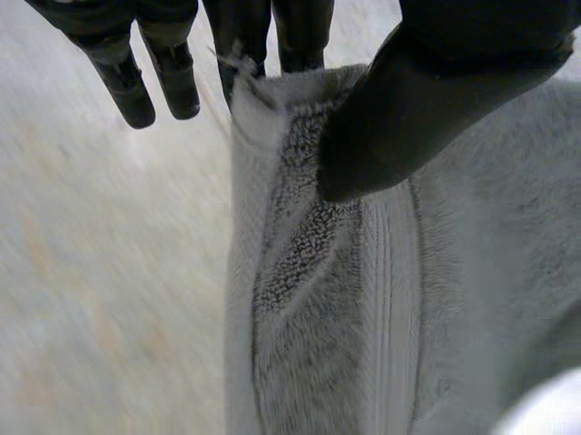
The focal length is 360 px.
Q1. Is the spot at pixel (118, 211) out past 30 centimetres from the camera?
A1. yes

